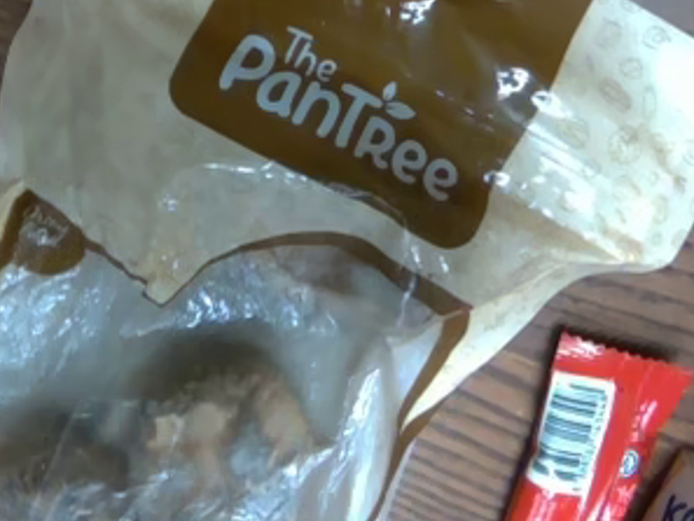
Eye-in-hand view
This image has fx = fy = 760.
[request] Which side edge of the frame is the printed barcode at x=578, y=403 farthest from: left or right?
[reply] left
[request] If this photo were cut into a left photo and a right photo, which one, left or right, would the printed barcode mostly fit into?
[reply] right
